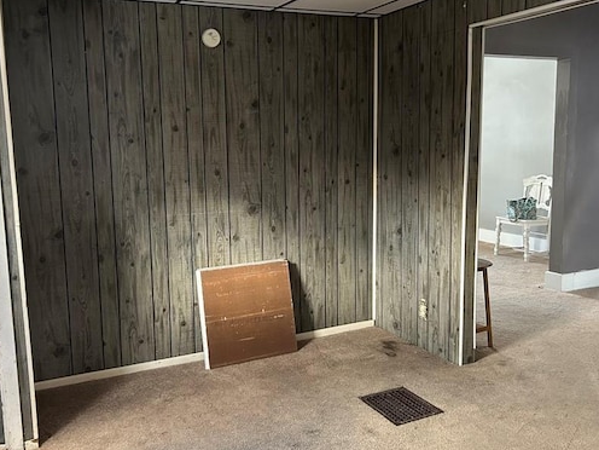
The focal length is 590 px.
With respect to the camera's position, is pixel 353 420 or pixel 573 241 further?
pixel 573 241

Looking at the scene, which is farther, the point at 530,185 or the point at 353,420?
the point at 530,185

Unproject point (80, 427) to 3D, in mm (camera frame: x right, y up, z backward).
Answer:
(-1081, -997, -2899)

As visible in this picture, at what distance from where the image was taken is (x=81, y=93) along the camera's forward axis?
127 inches

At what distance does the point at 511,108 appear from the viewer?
755 centimetres

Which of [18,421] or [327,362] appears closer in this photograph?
[18,421]

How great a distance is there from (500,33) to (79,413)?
4.20 metres

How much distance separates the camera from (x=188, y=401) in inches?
125

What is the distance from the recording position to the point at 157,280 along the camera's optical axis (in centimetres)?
357

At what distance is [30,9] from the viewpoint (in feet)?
10.0

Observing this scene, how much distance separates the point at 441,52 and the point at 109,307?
248cm

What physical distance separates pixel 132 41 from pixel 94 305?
5.05 feet

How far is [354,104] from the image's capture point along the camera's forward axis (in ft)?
13.1

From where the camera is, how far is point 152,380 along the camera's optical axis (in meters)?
3.44

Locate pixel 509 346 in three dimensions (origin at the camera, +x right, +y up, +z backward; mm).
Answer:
(1383, -800, -3911)

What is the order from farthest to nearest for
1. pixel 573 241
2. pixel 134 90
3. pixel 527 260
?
pixel 527 260 → pixel 573 241 → pixel 134 90

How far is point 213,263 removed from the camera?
147 inches

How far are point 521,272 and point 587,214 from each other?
964 mm

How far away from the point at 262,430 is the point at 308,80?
2.19m

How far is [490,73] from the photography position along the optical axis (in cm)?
781

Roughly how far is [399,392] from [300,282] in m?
1.09

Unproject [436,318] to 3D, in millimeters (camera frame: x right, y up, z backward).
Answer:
(869, -593, -3746)

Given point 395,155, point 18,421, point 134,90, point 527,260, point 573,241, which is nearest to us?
point 18,421
